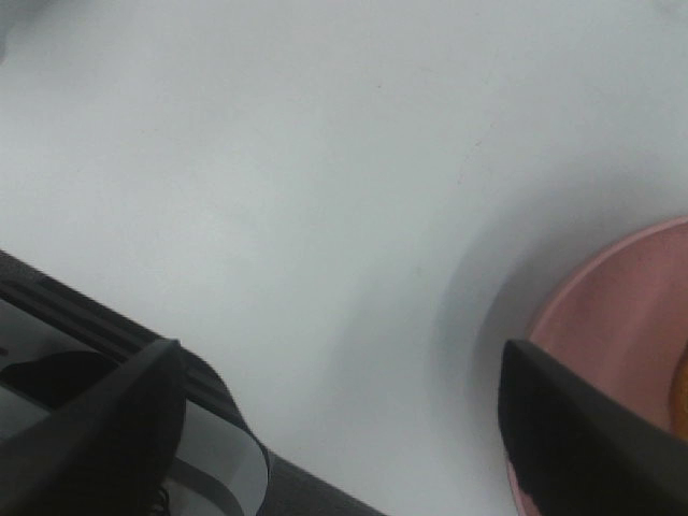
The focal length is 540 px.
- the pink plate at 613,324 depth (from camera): 26.2 centimetres
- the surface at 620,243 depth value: 25.1 centimetres
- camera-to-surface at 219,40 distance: 27.7 centimetres
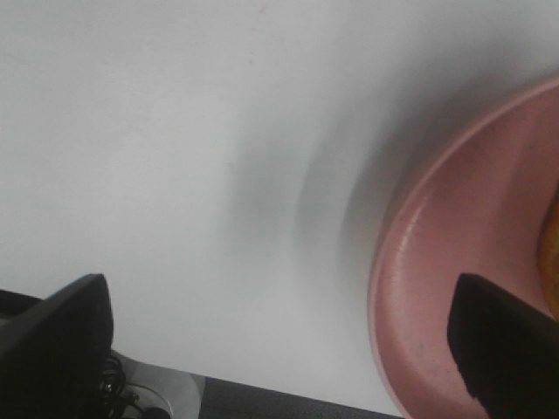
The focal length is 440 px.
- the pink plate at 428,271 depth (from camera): 22.1 centimetres
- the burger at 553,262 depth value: 21.3 centimetres
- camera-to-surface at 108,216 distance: 21.6 centimetres
